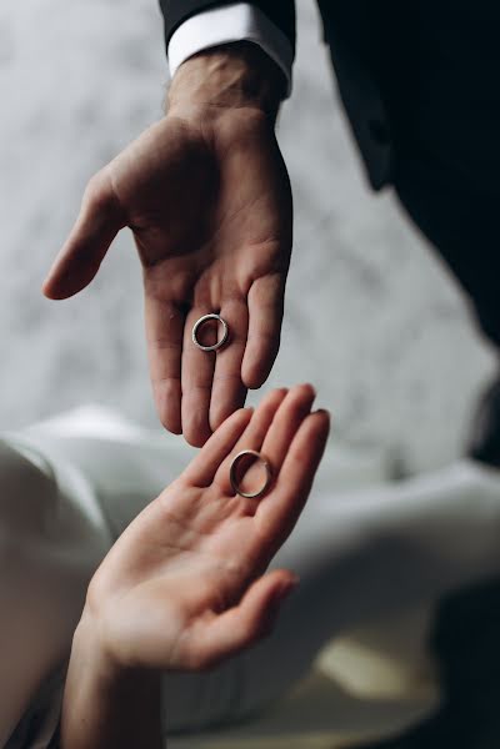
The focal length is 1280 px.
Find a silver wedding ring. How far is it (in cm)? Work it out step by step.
Pixel: (235, 476)
Edge pixels: (248, 450), (251, 498)
Size in pixels = √((251 − 248)² + (498 − 450)²) = 48 px
Actual size ≈ 2.1 cm
Depth = focal length × actual size / size in pixels = 1280 × 2.1 / 48 = 56.0 cm
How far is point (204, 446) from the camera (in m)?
0.560
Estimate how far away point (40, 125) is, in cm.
69.5
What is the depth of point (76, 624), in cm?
56.0
